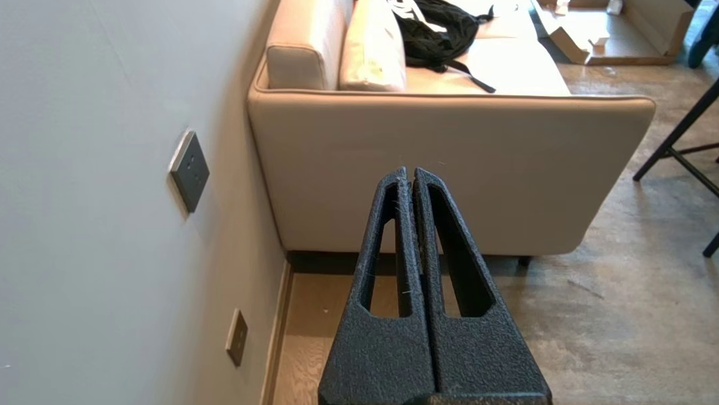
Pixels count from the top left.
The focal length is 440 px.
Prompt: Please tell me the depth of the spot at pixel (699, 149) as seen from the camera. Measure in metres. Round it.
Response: The spot at pixel (699, 149) sits 1.6 metres from the camera.

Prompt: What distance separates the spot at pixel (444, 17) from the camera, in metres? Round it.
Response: Relative to the camera, the spot at pixel (444, 17) sits at a depth of 1.5 metres.

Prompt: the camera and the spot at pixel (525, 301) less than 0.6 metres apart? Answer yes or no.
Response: No

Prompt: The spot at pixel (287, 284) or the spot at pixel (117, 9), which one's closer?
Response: The spot at pixel (117, 9) and the spot at pixel (287, 284) differ in depth, and the closer of them is the spot at pixel (117, 9).

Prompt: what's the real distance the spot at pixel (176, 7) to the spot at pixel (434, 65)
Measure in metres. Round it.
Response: The distance separating the spot at pixel (176, 7) and the spot at pixel (434, 65) is roughly 1.0 metres.

